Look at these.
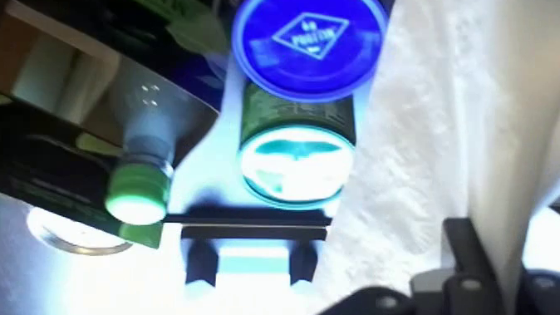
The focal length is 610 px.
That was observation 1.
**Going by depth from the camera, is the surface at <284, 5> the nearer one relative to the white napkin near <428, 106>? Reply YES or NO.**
NO.

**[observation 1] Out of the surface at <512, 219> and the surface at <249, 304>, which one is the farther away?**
surface at <249, 304>

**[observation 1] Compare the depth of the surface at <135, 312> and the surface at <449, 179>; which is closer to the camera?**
surface at <449, 179>

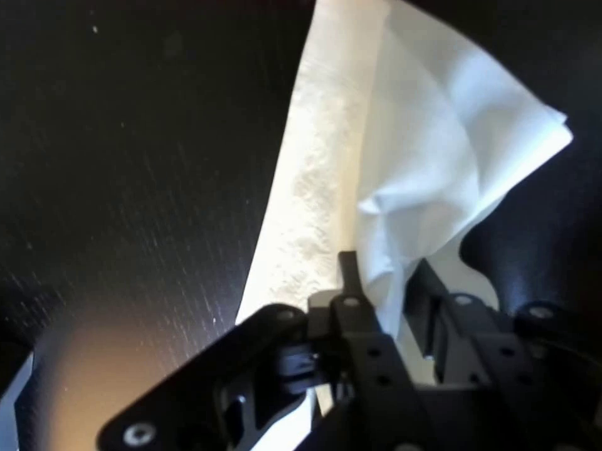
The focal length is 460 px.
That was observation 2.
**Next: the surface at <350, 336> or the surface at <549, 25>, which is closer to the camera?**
surface at <350, 336>

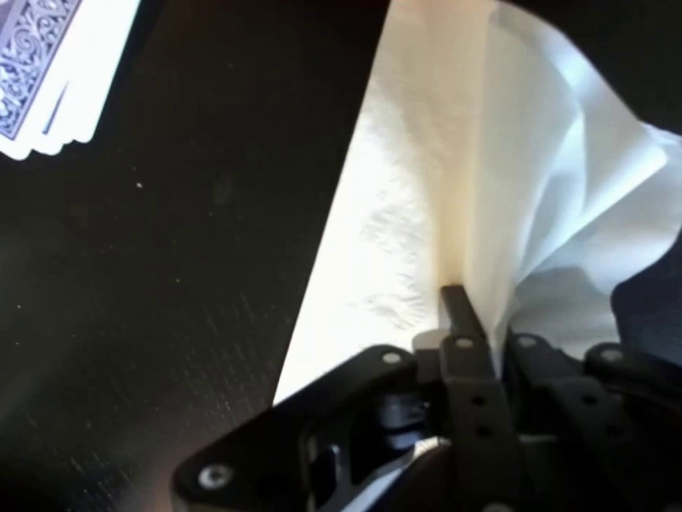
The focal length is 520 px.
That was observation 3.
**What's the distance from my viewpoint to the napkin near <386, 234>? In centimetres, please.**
16.8

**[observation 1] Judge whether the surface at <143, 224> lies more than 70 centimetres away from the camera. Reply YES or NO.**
NO.

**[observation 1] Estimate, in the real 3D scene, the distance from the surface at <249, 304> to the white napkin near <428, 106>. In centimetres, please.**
55.8

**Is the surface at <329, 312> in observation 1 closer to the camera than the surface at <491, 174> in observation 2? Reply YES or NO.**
YES.

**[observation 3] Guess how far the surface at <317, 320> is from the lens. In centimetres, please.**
18.6

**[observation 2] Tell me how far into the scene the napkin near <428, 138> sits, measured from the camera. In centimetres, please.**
14.7

